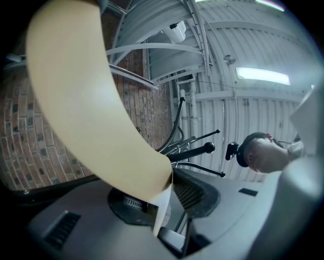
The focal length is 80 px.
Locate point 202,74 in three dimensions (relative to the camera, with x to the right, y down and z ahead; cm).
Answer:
(84.0, -118.7, 127.7)

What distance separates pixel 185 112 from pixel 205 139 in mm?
765

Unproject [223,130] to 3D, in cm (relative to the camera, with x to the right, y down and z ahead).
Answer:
(118.9, -0.6, 127.8)

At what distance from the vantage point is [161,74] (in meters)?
0.676

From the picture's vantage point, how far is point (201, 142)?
1.525 meters

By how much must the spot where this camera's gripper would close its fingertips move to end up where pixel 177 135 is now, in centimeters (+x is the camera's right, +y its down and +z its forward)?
(28.4, 4.8, 132.9)

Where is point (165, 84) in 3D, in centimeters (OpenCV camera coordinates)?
(5.6, -82.5, 123.3)

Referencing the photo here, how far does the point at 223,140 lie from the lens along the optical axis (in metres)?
1.299

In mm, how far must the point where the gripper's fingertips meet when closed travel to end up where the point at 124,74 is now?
701

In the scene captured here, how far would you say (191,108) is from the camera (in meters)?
1.180

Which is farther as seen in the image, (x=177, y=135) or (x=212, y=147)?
(x=177, y=135)

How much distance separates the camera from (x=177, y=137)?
4.736ft

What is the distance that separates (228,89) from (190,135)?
1.165m

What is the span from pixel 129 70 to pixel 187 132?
3.916 ft

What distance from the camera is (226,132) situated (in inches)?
48.99

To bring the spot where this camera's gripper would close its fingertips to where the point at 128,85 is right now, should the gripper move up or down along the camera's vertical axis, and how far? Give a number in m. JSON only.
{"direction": "up", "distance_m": 0.480}

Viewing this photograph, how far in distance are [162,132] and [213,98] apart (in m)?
1.105

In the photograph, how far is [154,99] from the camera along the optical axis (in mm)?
968

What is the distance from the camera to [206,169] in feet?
0.765

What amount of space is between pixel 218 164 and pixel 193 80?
178.6 cm

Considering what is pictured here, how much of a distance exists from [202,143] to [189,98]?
3.133 feet

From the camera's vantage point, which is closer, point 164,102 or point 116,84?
point 116,84

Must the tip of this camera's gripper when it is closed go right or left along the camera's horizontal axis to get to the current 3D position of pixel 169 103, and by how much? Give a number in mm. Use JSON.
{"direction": "right", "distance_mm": 115}

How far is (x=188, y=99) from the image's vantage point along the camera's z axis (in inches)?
51.08

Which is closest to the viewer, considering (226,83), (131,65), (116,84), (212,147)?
(212,147)

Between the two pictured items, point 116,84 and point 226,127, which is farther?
point 226,127

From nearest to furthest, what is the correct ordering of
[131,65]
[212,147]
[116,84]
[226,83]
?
[212,147] < [116,84] < [131,65] < [226,83]
